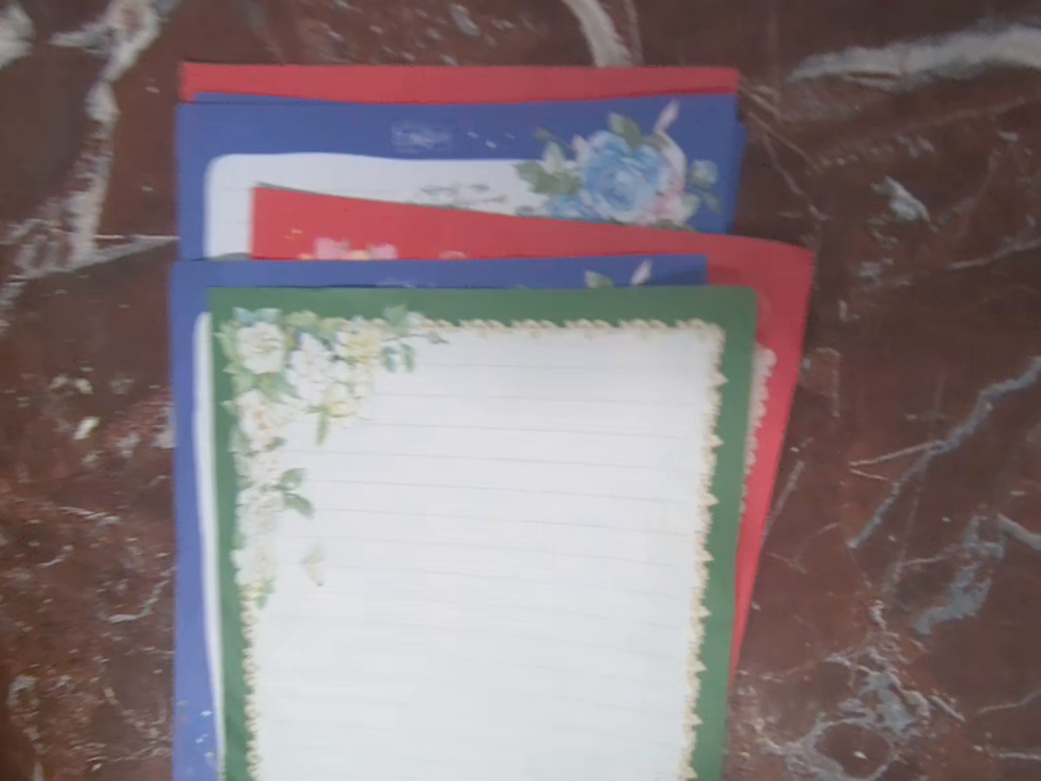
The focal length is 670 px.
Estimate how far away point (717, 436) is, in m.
0.191
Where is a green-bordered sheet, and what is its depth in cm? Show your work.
Position in the image: (479, 477)
Edges: (224, 685), (726, 685)
Size in pixels = 726 - 224 = 502 px
Actual size ≈ 17.0 cm
Depth = focal length · actual size / size in pixels = 670 · 17.0 / 502 = 22.7 cm
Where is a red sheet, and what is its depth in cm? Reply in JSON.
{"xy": [302, 227], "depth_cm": 21.2}
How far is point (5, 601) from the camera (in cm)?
25.7
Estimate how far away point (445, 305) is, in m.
0.208
